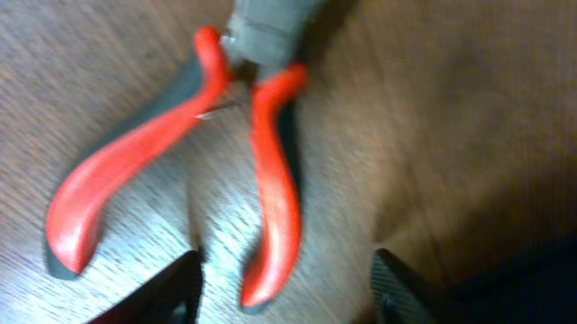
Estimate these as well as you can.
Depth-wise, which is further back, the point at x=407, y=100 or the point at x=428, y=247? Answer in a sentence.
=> Depth comparison of the point at x=407, y=100 and the point at x=428, y=247: the farther is the point at x=428, y=247.
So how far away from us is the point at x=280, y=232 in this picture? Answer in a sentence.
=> The depth at the point at x=280, y=232 is 8 centimeters.
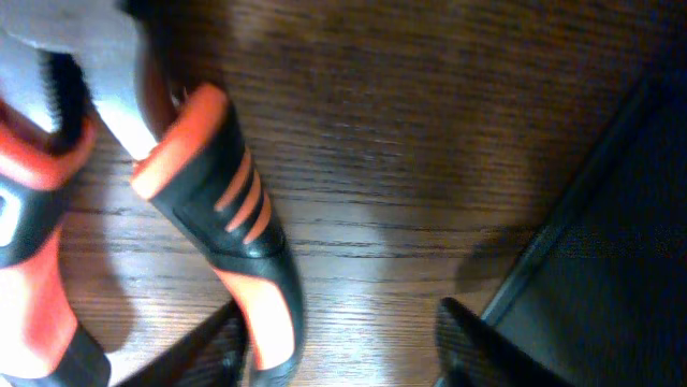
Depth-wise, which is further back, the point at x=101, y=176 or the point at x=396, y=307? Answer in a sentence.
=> Depth comparison of the point at x=101, y=176 and the point at x=396, y=307: the farther is the point at x=396, y=307.
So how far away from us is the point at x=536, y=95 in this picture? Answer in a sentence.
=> The depth at the point at x=536, y=95 is 7 centimeters.
